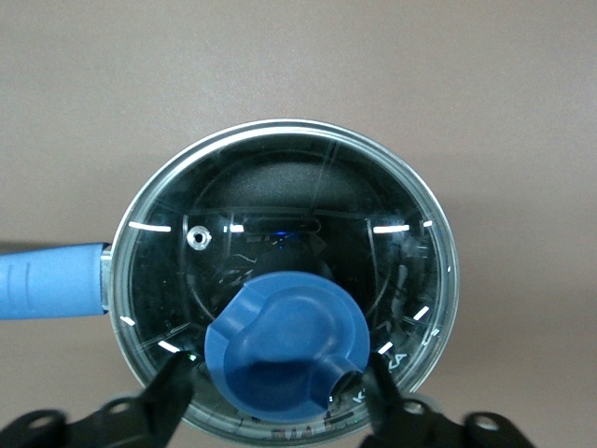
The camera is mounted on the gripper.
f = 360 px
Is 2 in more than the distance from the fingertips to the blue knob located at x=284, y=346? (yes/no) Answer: Yes.
